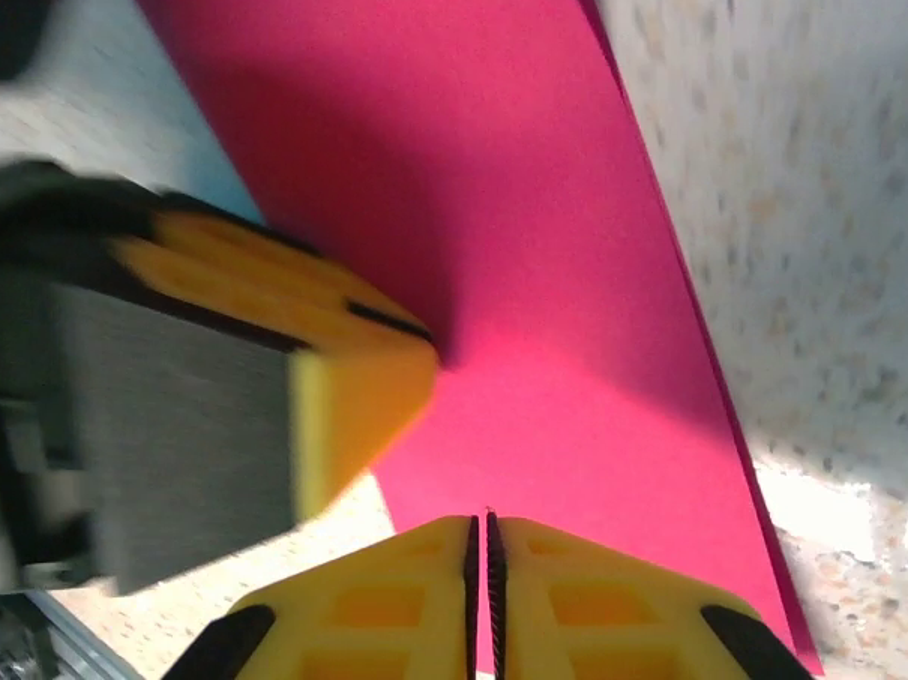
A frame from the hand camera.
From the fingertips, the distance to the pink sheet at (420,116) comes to 3.3 inches.
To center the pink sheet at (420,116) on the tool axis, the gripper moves 0.5 inches left and 2.3 inches up.
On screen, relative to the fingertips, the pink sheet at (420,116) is higher.
